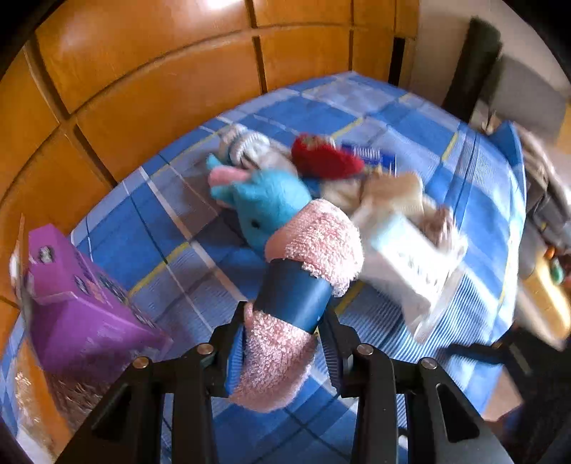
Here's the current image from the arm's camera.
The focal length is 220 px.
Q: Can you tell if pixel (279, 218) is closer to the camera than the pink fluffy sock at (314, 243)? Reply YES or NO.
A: NO
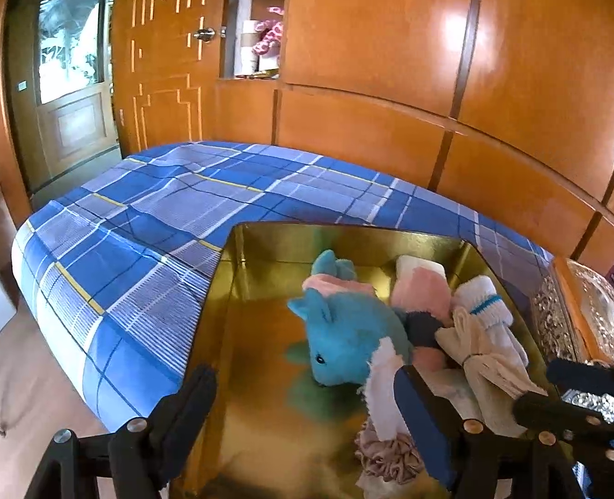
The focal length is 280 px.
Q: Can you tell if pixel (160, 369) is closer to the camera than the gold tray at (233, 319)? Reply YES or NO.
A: YES
